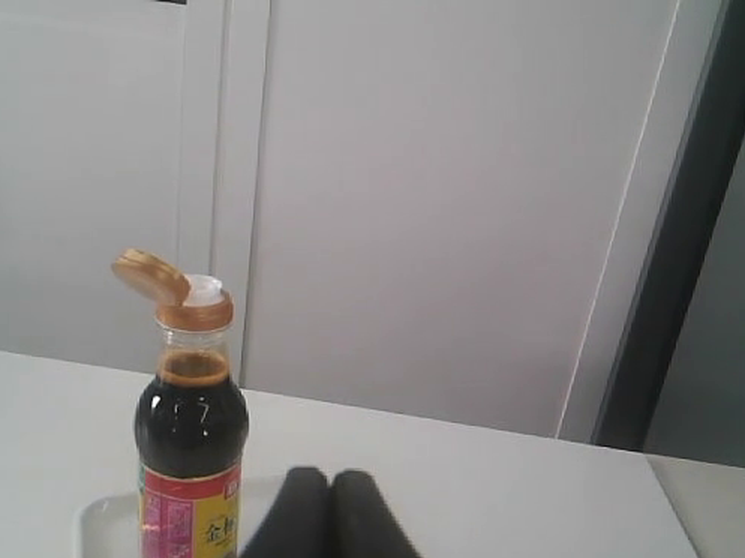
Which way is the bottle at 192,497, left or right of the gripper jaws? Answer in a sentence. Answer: To grasp the bottle at 192,497, the jaws have to slide left.
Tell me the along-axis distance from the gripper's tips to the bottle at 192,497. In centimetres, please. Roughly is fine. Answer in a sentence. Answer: To be level with the bottle at 192,497, the gripper must still advance 25 cm.
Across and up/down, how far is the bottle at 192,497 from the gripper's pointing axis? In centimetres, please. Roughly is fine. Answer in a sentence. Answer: Aligning the claw with the bottle at 192,497 in the tool frame takes 7 cm to the left and 16 cm down.
